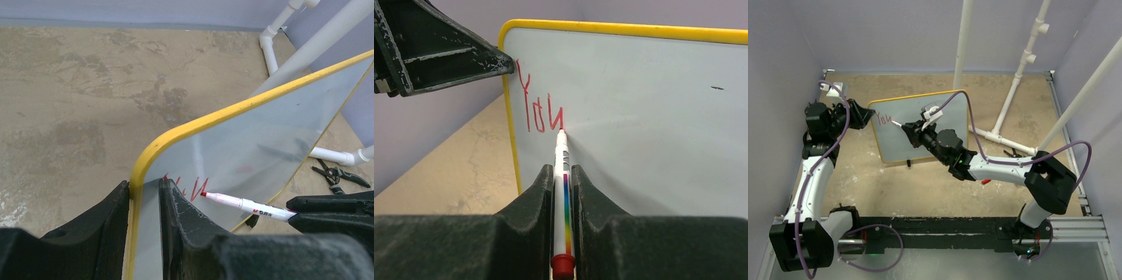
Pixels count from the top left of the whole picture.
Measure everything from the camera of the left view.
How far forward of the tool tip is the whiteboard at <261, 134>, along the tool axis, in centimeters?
6.7 cm

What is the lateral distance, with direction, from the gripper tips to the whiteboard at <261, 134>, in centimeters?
9.4 cm right

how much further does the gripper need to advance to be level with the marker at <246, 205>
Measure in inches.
0.6 in

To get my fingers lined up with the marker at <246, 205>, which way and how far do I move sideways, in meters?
0.076 m right

